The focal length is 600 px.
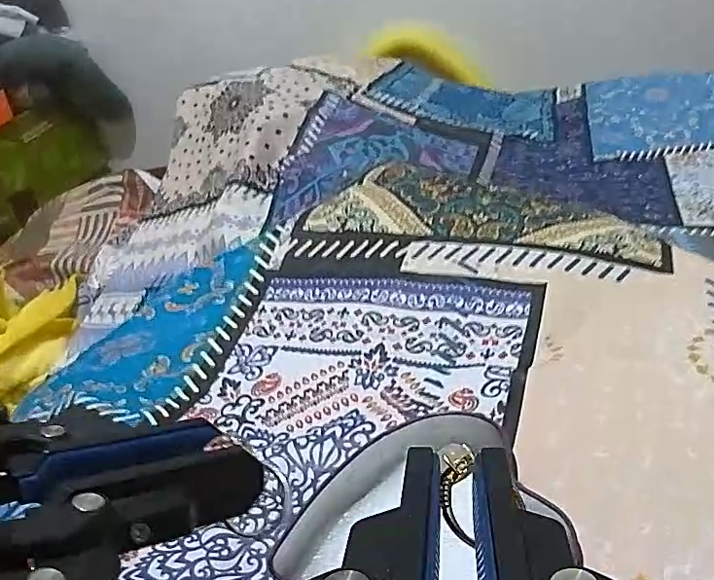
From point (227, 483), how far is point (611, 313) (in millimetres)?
234

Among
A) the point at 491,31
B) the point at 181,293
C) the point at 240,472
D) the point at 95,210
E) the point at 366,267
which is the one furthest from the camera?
the point at 491,31

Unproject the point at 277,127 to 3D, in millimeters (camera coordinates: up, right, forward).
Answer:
(179, -90, 648)

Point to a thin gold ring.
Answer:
[457, 469]

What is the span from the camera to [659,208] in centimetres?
54.1

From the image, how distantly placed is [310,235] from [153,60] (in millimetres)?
1507

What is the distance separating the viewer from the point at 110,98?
1.678 metres

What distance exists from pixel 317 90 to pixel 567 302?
496 millimetres

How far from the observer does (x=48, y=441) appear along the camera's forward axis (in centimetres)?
13.8

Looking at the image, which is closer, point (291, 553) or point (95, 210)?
point (291, 553)

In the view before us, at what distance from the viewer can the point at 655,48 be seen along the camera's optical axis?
48.33 inches

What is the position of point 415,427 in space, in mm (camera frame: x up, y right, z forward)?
(-54, 23, 232)

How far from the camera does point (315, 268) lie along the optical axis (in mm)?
381

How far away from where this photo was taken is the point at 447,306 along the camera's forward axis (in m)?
0.330

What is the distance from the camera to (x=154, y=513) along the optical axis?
0.121m

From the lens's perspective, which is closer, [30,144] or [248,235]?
[248,235]

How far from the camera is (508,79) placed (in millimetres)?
1397

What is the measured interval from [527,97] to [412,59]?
678 mm
